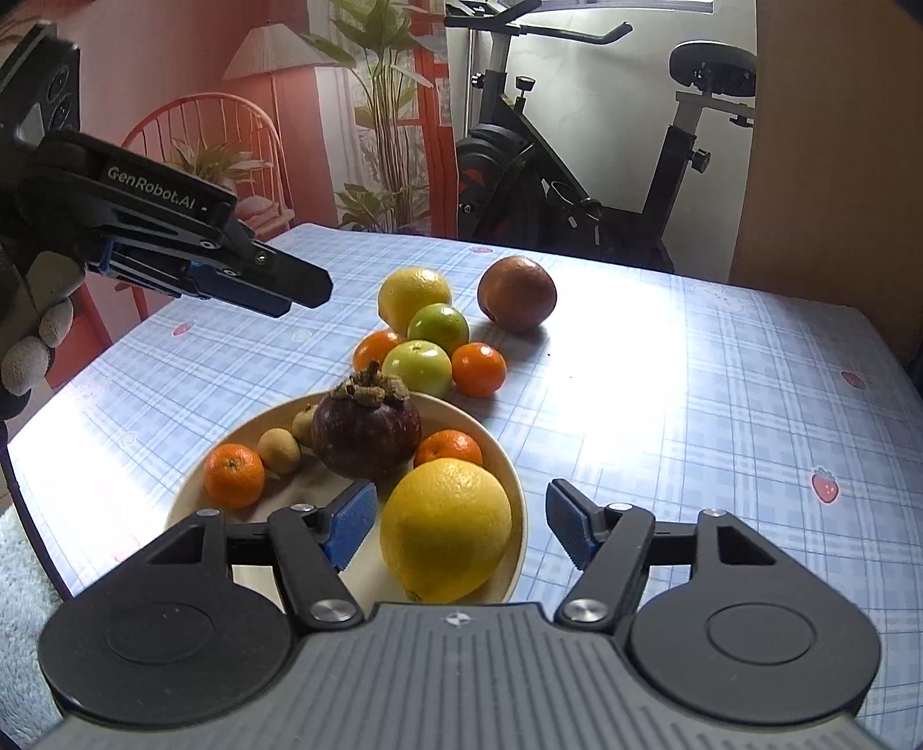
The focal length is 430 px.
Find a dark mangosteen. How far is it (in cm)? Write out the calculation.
Position in the image: (369, 432)
Edges: (324, 464), (409, 394)
Apparent span = √((409 − 324)² + (464 − 394)²) = 110 px
True span ≈ 5.9 cm
Depth = focal length × true span ÷ apparent span = 430 × 5.9 ÷ 110 = 23.1 cm
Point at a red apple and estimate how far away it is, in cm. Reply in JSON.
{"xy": [517, 293], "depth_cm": 36.1}
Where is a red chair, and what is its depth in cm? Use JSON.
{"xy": [202, 132], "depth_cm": 72.6}
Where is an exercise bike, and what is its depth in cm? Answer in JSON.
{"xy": [544, 165], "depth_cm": 110.1}
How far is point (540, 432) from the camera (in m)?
0.28
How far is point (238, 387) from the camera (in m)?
0.35
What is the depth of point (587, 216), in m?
0.86
